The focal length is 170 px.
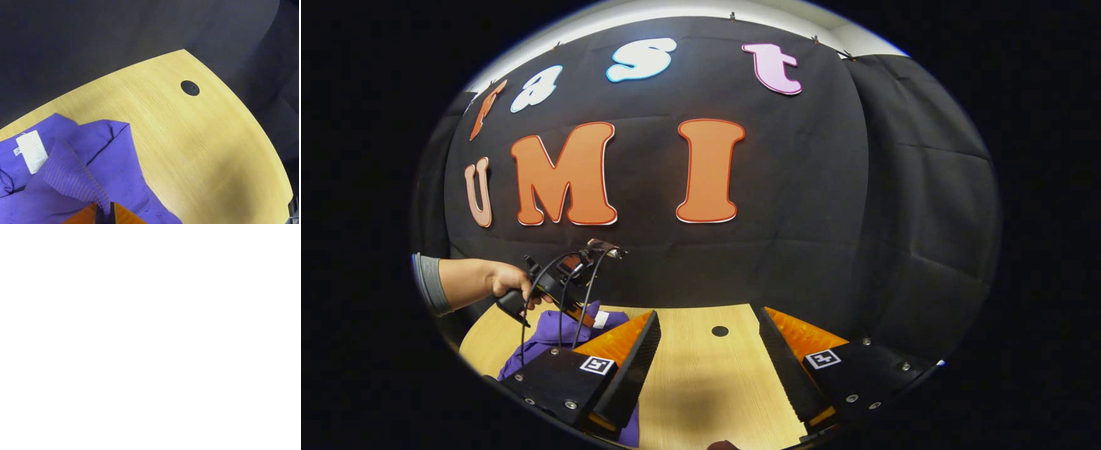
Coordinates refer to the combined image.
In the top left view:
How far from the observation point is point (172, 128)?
0.395 m

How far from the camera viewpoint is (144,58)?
47.6 cm

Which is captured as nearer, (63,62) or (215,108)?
(63,62)

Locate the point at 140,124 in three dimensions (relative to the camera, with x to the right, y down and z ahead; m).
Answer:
(-0.019, 0.033, 0.380)

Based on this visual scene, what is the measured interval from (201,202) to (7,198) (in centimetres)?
42.7

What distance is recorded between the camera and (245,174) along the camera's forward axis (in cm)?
38.3

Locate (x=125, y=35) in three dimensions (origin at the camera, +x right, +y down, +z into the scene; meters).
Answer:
(-0.035, -0.173, 0.304)

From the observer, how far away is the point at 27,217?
20.0cm

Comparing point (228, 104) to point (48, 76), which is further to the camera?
point (228, 104)

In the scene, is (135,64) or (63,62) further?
(135,64)

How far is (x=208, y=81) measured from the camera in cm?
51.6

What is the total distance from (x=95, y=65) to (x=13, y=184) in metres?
0.352

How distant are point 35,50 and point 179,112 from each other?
345 millimetres

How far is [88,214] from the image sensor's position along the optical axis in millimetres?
98

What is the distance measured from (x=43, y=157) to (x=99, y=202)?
24.0cm

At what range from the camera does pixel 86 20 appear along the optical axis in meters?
0.201

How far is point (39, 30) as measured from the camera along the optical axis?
160 mm
